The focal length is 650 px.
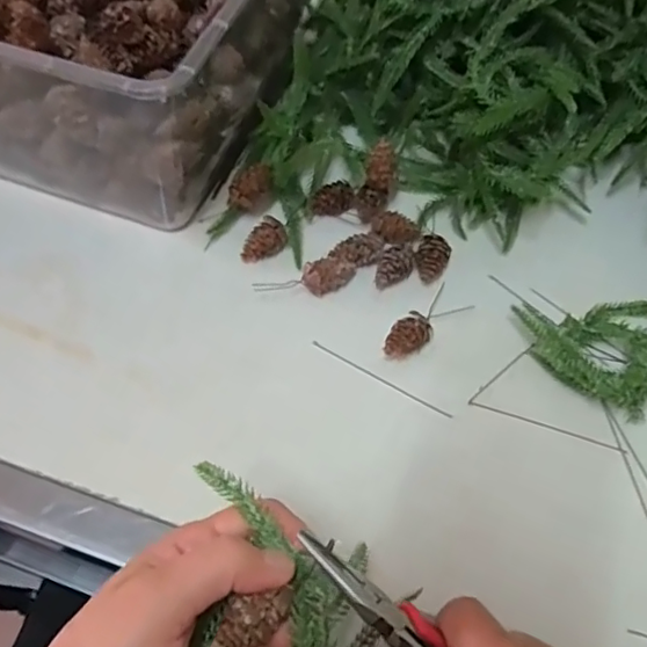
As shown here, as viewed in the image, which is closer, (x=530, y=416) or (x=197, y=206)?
(x=530, y=416)

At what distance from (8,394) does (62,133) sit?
0.17 meters

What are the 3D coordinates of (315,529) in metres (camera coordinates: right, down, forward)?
(-0.004, 0.118, 0.371)

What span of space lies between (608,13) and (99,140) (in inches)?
14.56

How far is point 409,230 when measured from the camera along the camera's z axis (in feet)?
1.52

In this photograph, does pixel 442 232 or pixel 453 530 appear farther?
pixel 442 232

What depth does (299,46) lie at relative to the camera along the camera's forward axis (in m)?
0.46

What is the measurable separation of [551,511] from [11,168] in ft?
1.42

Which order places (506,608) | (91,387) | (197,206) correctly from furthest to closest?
(197,206) → (91,387) → (506,608)

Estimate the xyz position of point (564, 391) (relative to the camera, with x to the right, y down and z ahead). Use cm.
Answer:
(15.6, 4.4, 42.2)

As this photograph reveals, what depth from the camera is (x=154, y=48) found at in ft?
1.42

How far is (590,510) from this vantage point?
1.250 ft

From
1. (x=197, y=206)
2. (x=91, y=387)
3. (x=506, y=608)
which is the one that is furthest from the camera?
(x=197, y=206)

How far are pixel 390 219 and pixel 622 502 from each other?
234 millimetres

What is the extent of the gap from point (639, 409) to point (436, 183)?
0.712 ft

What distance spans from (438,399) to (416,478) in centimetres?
5.4

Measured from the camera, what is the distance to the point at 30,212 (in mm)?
470

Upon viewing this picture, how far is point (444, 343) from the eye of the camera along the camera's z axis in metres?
0.43

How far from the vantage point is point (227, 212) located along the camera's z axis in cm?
47.5

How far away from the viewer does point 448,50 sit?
49.2 cm

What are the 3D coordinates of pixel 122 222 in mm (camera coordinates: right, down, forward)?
(-145, -73, 467)

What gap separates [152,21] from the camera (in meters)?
0.44

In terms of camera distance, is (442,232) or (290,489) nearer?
(290,489)
